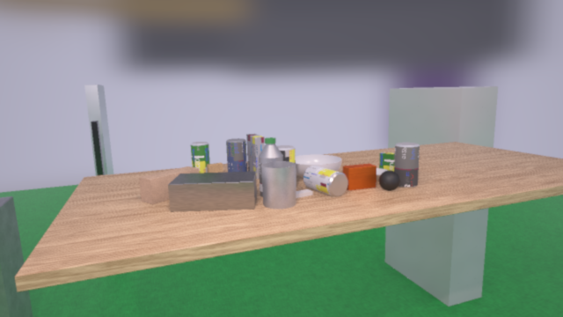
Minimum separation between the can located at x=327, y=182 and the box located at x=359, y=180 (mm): 27
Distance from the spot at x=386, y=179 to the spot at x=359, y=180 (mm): 77
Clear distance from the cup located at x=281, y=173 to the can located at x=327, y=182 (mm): 82
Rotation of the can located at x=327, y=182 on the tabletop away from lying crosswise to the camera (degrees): 58
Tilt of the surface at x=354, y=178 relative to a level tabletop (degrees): 90
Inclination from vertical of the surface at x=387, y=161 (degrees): 0
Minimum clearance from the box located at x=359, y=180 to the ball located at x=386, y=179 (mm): 15
